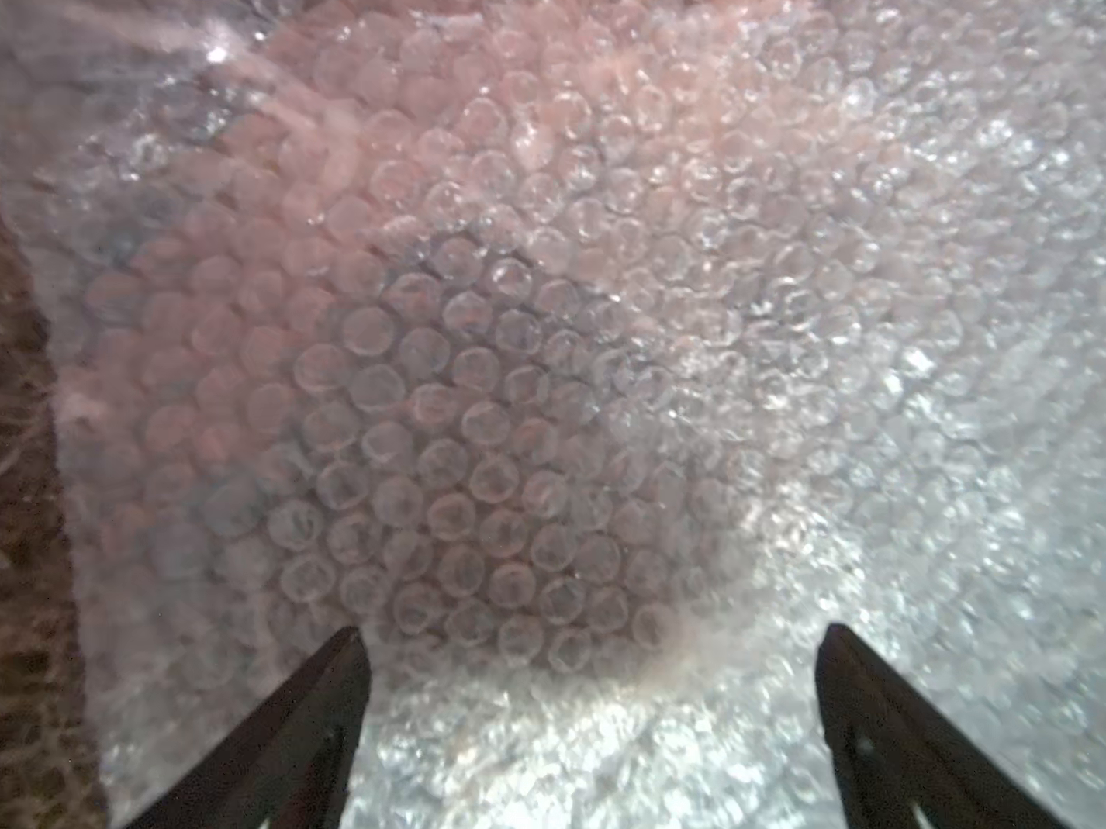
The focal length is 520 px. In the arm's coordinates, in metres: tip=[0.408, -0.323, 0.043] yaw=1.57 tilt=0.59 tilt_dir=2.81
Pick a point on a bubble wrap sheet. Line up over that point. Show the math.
Bubble wrap sheet: pixel (605, 337)
Spot straight below the gripper: (571, 612)
Offset right in the image ≈ 0.008 m
Offset up in the image ≈ 0.057 m
Image right, in the arm's axes = (cos(yaw), sin(yaw)) = (cos(1.57), sin(1.57)) = (0.001, 1.000)
Image up, in the arm's axes = (-sin(yaw), cos(yaw)) = (-1.000, 0.001)
Move = offset right × image right + offset up × image up = 0.008 × (0.001, 1.000) + 0.057 × (-1.000, 0.001) = (-0.057, 0.008) m
Target = tip + move = (0.408, -0.323) + (-0.057, 0.008) = (0.351, -0.315) m
Length of the move = √((-0.057)² + 0.008²) = 0.058 m
Lined up before moving (within 0.02 m)? 0.058 ≥ 0.02, so no
